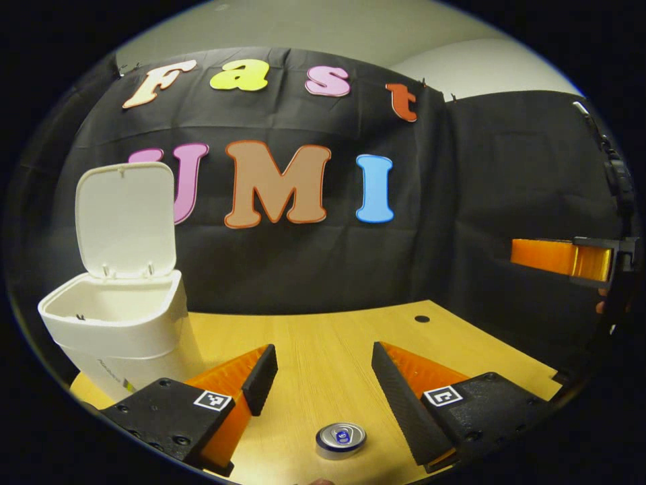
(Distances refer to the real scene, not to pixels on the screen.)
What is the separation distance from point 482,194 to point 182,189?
110.7cm

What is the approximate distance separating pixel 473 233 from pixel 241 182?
35.32 inches

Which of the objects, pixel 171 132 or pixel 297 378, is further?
pixel 171 132

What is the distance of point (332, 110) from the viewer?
2.150ft

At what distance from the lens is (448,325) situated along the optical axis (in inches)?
21.27

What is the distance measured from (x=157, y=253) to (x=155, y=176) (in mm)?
140

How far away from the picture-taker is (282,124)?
0.625 m

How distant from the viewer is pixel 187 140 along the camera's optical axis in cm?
53.0

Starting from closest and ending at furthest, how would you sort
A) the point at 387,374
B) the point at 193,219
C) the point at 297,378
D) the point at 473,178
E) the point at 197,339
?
the point at 387,374, the point at 297,378, the point at 197,339, the point at 193,219, the point at 473,178

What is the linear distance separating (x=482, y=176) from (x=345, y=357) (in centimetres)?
89.3

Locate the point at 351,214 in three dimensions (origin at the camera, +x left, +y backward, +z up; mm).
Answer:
(-101, -743, 112)

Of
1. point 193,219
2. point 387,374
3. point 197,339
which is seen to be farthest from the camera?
point 193,219

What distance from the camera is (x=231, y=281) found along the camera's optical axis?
678 millimetres

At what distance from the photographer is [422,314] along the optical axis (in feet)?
2.040

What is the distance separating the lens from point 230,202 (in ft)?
2.044

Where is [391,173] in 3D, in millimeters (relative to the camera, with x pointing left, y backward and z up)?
(-266, -752, 302)

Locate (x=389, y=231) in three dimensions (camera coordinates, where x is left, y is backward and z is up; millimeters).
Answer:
(-253, -775, 48)

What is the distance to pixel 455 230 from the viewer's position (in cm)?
80.7

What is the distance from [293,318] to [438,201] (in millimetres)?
750

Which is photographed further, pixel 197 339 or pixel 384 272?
pixel 384 272

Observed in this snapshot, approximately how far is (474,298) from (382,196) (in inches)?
23.83

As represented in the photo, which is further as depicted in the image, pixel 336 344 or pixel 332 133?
pixel 332 133

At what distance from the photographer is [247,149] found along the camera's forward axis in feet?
1.957
